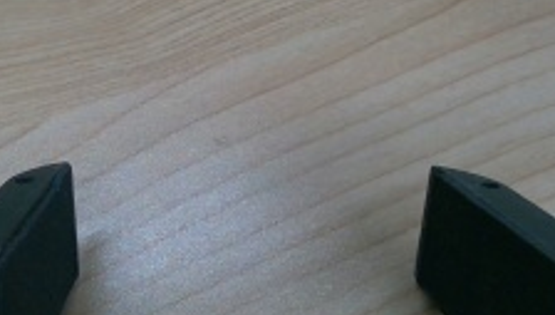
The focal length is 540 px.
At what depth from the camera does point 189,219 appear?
0.365 feet

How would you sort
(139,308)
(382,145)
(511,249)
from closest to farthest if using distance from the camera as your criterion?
(511,249)
(139,308)
(382,145)

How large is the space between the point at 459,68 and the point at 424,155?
28 mm

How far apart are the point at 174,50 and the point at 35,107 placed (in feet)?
0.120

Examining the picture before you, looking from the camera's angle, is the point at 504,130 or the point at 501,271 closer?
the point at 501,271

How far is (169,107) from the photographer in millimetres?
124

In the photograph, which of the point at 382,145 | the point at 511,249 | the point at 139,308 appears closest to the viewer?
the point at 511,249

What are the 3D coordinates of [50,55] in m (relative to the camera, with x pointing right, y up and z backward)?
(-0.056, 0.025, -0.127)

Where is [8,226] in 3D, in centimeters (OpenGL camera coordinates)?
(-3.6, -0.9, -6.7)

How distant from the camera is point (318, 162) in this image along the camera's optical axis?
0.402 ft

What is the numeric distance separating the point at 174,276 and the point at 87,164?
0.105 feet

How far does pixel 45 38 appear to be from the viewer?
129mm

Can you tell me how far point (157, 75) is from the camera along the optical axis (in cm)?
12.8

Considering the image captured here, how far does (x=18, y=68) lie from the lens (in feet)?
0.406

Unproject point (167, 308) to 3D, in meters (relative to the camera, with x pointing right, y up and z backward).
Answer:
(-0.021, -0.029, -0.102)

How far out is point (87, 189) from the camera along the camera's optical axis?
11.2 centimetres

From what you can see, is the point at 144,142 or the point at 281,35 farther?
the point at 281,35

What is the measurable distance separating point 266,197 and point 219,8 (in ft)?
0.181

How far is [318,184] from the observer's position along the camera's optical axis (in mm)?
120

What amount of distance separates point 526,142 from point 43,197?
0.107m

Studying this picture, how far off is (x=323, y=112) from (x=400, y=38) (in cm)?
3.2

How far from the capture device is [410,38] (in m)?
0.144

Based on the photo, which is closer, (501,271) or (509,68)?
(501,271)
